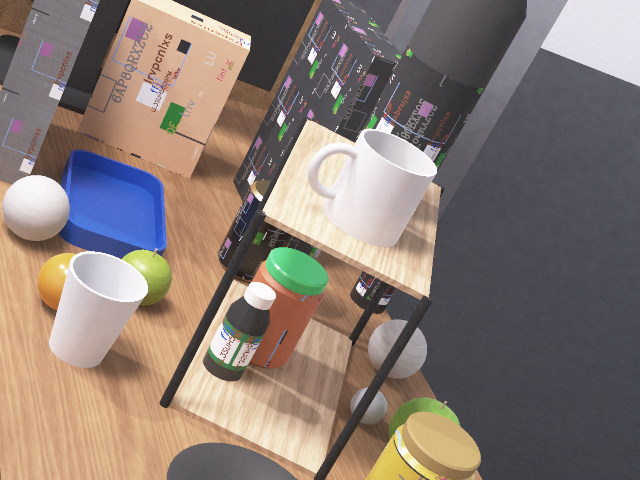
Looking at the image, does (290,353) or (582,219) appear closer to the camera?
(290,353)

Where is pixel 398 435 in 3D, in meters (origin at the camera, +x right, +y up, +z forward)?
(0.073, -0.182, 1.068)

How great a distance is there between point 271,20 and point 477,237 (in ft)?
6.994

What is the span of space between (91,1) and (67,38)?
5.1 centimetres

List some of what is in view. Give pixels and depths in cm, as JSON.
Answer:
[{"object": "box", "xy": [165, 84], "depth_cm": 151.4}, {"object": "tray", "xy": [112, 206], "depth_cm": 140.8}]

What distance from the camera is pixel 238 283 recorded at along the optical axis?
1.383 meters

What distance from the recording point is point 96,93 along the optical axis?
1518 mm

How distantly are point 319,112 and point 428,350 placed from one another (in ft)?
4.961

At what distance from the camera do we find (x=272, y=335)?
1.222 m

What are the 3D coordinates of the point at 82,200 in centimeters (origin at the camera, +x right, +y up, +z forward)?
(-28.7, 4.8, 138.7)

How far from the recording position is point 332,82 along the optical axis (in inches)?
56.80

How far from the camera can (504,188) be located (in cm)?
422.6

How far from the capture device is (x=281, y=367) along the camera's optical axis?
126.8 centimetres

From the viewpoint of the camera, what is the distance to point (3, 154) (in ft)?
4.361

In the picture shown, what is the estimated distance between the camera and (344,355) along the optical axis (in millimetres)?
1353

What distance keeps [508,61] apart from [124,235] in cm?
202.6

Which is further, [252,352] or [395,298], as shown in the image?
[395,298]

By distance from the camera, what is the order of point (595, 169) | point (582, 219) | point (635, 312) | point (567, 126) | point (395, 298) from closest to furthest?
1. point (395, 298)
2. point (635, 312)
3. point (582, 219)
4. point (595, 169)
5. point (567, 126)
